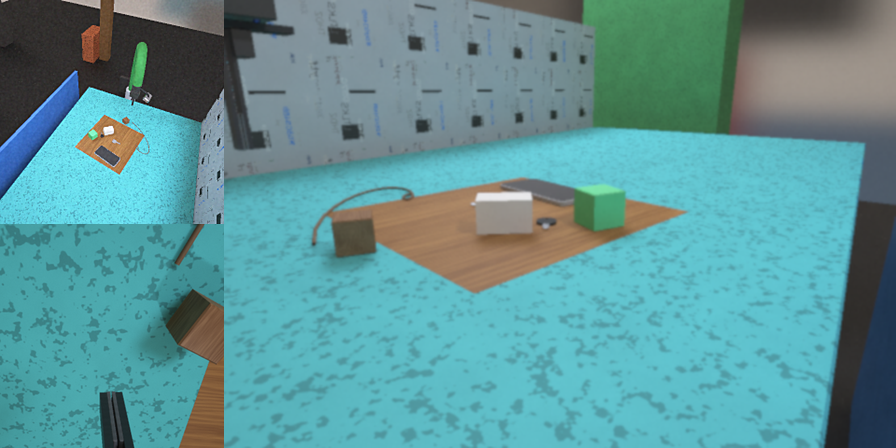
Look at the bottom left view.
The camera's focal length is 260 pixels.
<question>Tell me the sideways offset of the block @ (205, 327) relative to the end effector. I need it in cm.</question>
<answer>Right: 7.0 centimeters</answer>
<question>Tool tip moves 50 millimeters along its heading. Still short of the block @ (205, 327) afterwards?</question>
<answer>Yes</answer>
